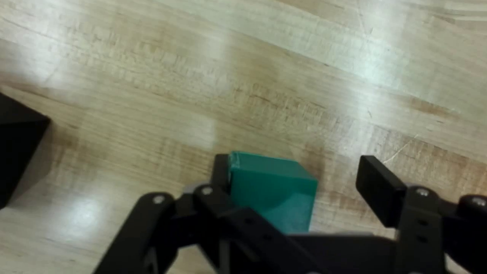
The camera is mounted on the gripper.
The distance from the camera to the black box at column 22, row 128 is 15.4 cm.
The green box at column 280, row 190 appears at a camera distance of 14.8 cm.
